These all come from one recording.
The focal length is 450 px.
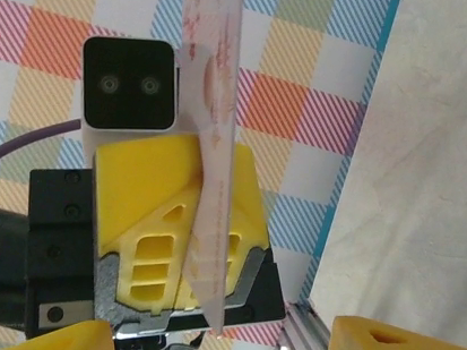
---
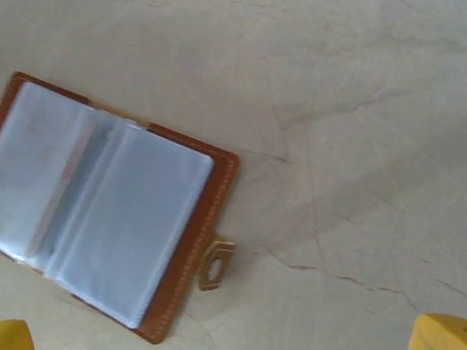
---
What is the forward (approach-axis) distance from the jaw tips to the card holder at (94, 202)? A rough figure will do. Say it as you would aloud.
Fourteen centimetres
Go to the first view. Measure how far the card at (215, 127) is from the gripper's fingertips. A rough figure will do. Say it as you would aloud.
Five centimetres
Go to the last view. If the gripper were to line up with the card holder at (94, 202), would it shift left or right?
Left
